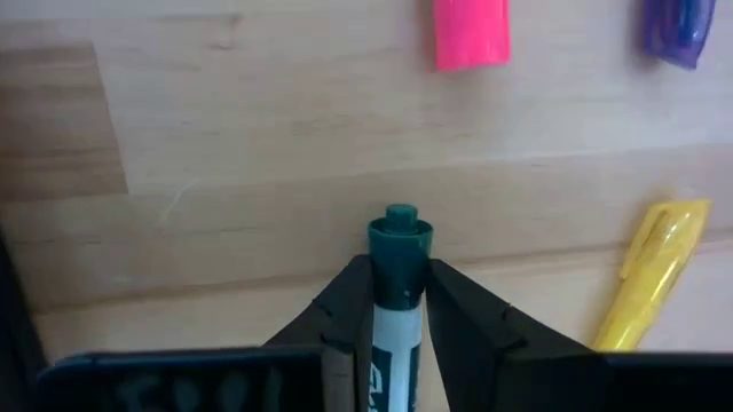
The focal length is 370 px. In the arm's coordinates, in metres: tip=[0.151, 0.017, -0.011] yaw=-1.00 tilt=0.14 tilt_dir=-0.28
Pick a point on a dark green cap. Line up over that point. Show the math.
Dark green cap: pixel (399, 235)
Where the gripper would land: (404, 274)
Error right in the image: about -0.004 m
Error up in the image: about 0.017 m
Image right, in the arm's axes = (cos(yaw), sin(yaw)) = (cos(-1.00), sin(-1.00)) = (0.540, -0.841)
Image up, in the arm's axes = (-sin(yaw), cos(yaw)) = (0.841, 0.540)
Move = error right * image right + error up * image up = -0.004 * (0.540, -0.841) + 0.017 * (0.841, 0.540) = (0.012, 0.013) m
Target = tip + move = (0.151, 0.017) + (0.012, 0.013) = (0.163, 0.030) m
Length of the move = sqrt(0.012^2 + 0.013^2) = 0.018 m
Lined up to begin with (within 0.02 m)? 0.018 < 0.02, so yes
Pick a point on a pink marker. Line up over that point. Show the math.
Pink marker: pixel (470, 32)
Where the gripper would land: (404, 274)
Error right in the image: about 0.011 m
Error up in the image: about 0.063 m
Image right, in the arm's axes = (cos(yaw), sin(yaw)) = (cos(-1.00), sin(-1.00)) = (0.540, -0.841)
Image up, in the arm's axes = (-sin(yaw), cos(yaw)) = (0.841, 0.540)
Move = error right * image right + error up * image up = 0.011 * (0.540, -0.841) + 0.063 * (0.841, 0.540) = (0.059, 0.025) m
Target = tip + move = (0.151, 0.017) + (0.059, 0.025) = (0.210, 0.042) m
Length of the move = sqrt(0.059^2 + 0.025^2) = 0.064 m
Lined up to begin with (within 0.02 m)? 0.064 >= 0.02, so no
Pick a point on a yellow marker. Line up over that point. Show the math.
Yellow marker: pixel (647, 269)
Where the gripper would land: (404, 274)
Error right in the image: about 0.068 m
Error up in the image: about 0.003 m
Image right, in the arm's axes = (cos(yaw), sin(yaw)) = (cos(-1.00), sin(-1.00)) = (0.540, -0.841)
Image up, in the arm's axes = (-sin(yaw), cos(yaw)) = (0.841, 0.540)
Move = error right * image right + error up * image up = 0.068 * (0.540, -0.841) + 0.003 * (0.841, 0.540) = (0.039, -0.056) m
Target = tip + move = (0.151, 0.017) + (0.039, -0.056) = (0.190, -0.039) m
Length of the move = sqrt(0.039^2 + (-0.056)^2) = 0.068 m
Lined up to begin with (within 0.02 m)? 0.068 >= 0.02, so no
